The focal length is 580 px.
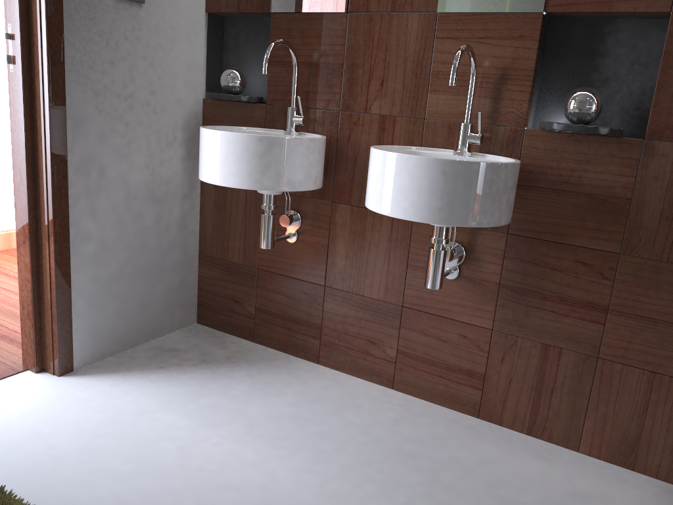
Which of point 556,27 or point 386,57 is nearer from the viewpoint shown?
point 556,27

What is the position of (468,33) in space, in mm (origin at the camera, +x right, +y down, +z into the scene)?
(395, -657, 1748)

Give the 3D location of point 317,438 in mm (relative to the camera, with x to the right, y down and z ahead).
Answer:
(-58, 559, 1750)

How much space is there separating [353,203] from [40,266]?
1.06 metres

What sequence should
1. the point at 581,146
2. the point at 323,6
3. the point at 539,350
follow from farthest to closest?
the point at 323,6, the point at 539,350, the point at 581,146

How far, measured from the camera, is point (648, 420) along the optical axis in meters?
1.68

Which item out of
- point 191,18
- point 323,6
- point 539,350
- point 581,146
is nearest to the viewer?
point 581,146

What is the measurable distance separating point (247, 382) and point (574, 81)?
1.44 meters

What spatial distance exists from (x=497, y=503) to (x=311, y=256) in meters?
1.04

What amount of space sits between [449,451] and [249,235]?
3.63ft

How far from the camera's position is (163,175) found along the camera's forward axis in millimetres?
2215

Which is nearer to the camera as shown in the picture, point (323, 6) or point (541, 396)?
point (541, 396)

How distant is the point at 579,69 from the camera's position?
1.72m

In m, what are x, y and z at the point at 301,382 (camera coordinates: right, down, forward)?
(-0.12, 0.47, 2.09)

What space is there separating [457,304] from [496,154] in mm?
495

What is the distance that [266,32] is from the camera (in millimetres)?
2245

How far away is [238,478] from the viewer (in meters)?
1.54

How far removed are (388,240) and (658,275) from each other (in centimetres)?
82

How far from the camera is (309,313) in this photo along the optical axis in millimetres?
2226

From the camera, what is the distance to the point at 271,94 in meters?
2.14

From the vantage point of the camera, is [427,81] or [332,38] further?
[332,38]

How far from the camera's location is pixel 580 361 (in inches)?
68.8

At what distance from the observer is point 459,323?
6.30ft
